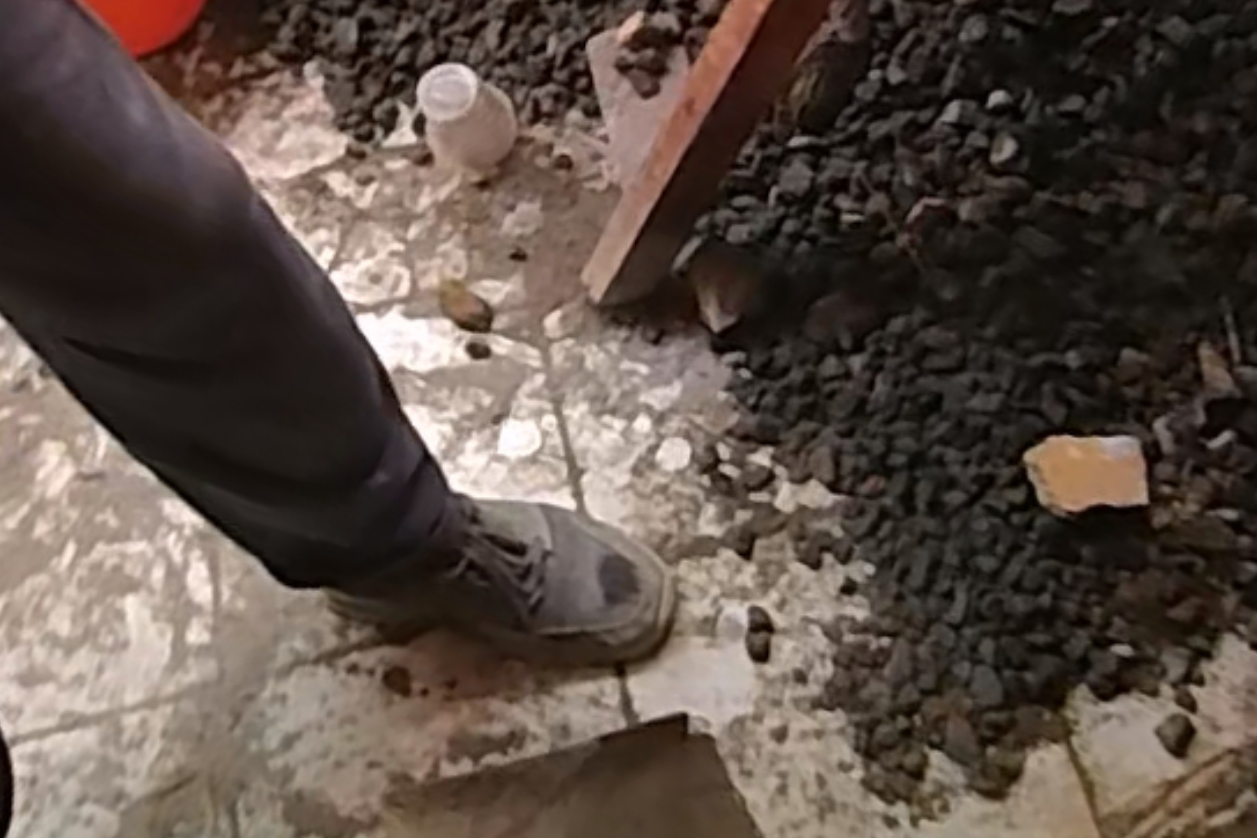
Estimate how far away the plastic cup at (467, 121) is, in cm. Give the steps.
Opposite edges: (467, 65), (467, 177)
Real size ≈ 10.2 cm
Size in the image = 177 − 65 = 112 px
Focal length ≈ 1300 px
Distance from the camera = focal length × real size ÷ size in the image = 1300 × 10.2 ÷ 112 = 118.4 cm
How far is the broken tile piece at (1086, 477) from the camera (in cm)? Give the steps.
Opposite edges: (1027, 481), (1148, 468)
Real size ≈ 8.8 cm
Size in the image = √((1148 − 1027)² + (481 − 468)²) = 122 px
Distance from the camera = focal length × real size ÷ size in the image = 1300 × 8.8 ÷ 122 = 93.8 cm
